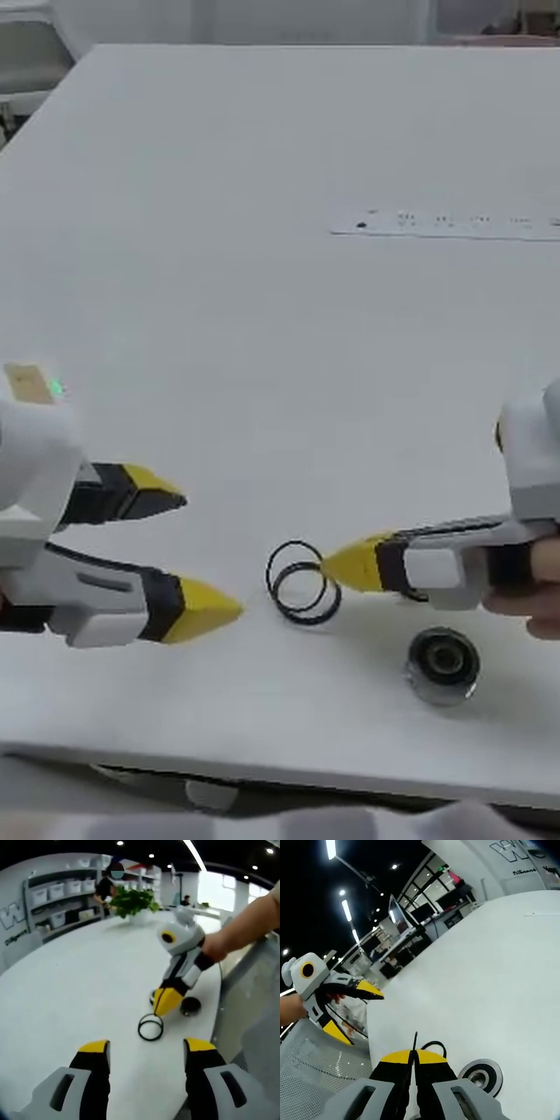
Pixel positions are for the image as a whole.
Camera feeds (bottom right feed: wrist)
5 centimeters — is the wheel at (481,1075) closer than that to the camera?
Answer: no
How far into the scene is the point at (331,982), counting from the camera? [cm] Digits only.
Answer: 18.2
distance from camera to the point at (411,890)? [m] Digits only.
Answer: 3.177
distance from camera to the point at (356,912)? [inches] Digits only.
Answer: 106.6
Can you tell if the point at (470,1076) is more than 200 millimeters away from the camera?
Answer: no
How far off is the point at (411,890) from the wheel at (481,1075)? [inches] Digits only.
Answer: 168.7
